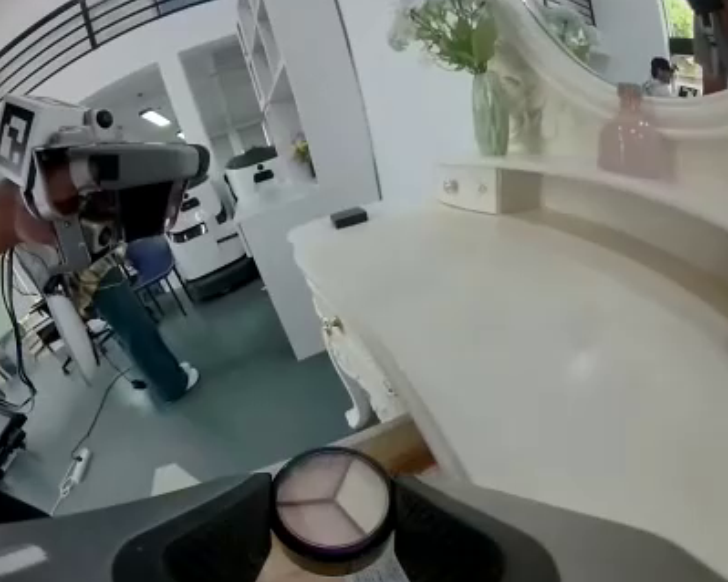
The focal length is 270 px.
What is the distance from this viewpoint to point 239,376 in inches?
52.31

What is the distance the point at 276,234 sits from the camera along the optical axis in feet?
3.395

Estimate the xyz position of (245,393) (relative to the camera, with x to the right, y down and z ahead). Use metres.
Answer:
(-0.588, 0.501, 1.225)

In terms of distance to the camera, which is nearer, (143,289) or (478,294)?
(478,294)

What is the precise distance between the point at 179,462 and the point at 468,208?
4.639 ft

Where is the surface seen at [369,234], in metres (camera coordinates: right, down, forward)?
(0.010, -0.099, 0.484)

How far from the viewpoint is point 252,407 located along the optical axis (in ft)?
3.745

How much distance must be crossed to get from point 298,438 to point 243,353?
725 millimetres

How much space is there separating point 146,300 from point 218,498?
2841 mm

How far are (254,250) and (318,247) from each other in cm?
66.3

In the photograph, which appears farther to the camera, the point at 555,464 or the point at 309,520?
the point at 555,464

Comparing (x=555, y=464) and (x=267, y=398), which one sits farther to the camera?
(x=267, y=398)

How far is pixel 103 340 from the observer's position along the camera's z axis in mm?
1843

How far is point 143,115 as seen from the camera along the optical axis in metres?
2.683

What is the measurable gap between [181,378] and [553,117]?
1.755 m

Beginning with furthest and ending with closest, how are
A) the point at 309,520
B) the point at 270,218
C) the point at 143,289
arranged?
the point at 143,289 → the point at 270,218 → the point at 309,520

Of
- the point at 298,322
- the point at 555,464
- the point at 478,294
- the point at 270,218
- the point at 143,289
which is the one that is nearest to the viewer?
the point at 555,464

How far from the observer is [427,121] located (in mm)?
670

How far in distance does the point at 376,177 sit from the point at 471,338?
950mm

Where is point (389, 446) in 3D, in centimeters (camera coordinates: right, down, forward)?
(2.6, 13.9, 22.6)

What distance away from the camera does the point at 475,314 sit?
261 mm

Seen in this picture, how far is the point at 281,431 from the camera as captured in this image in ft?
3.329

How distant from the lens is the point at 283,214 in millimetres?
1010
